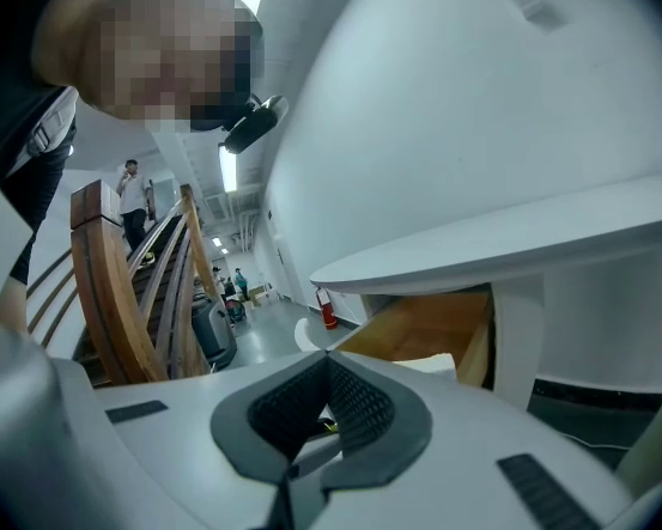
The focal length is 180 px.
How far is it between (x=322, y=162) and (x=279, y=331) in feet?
6.801

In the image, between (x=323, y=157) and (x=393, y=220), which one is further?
(x=323, y=157)

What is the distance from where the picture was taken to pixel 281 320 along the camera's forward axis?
2778 mm

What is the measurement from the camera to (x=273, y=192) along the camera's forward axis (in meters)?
2.540

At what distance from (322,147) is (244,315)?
134.87 inches

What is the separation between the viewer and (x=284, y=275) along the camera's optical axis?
3.596m

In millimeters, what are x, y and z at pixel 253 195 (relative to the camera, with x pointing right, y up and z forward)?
(-1601, 1429, 3437)

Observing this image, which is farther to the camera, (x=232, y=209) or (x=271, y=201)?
(x=232, y=209)

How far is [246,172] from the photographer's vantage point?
2.749 meters

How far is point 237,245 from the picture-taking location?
4.708 m

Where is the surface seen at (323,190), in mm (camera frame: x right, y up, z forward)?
(-59, 597, 1392)

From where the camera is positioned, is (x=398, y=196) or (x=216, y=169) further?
(x=216, y=169)

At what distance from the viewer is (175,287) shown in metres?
1.036

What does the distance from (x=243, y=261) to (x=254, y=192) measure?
230.6cm

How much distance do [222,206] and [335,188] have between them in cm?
308.6

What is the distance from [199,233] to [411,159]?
101.30 inches

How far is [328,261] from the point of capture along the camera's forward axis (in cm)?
172.0

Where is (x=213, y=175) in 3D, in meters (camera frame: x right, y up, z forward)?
(-1.876, 1.437, 2.440)

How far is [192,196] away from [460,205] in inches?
117.86

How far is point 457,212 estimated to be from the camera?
0.594 metres

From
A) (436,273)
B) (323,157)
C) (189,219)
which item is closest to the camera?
(436,273)

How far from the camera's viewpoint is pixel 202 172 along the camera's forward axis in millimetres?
2267

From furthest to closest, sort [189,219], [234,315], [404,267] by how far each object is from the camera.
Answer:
[234,315], [189,219], [404,267]
